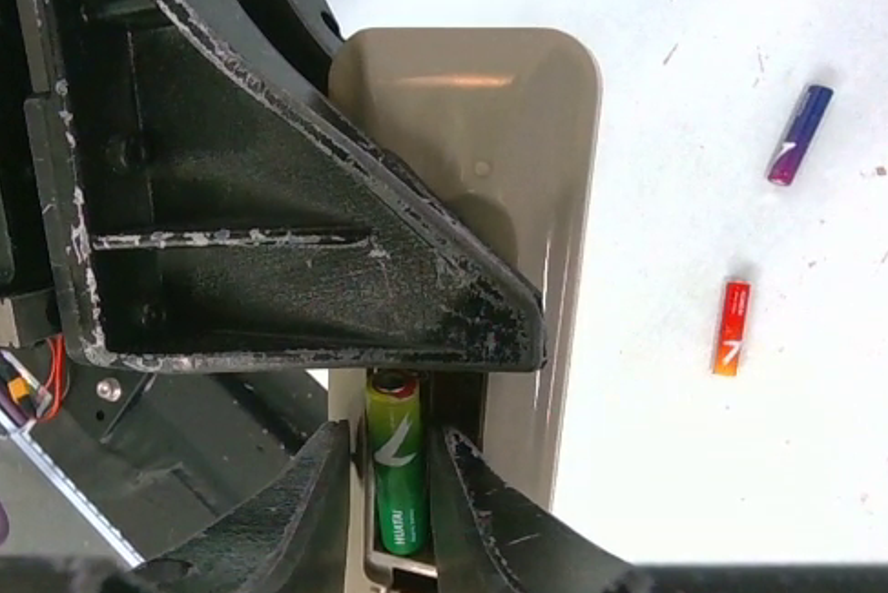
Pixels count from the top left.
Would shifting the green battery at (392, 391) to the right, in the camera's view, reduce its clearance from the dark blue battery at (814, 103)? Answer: yes
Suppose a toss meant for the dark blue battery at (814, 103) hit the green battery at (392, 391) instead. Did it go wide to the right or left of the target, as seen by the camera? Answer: left
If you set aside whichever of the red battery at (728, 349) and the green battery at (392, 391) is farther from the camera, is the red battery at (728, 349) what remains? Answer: no
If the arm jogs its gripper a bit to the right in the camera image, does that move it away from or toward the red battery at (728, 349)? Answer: toward
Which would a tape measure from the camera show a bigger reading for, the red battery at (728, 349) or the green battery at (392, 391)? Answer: the red battery
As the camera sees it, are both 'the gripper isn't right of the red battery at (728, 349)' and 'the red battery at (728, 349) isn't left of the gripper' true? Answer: yes
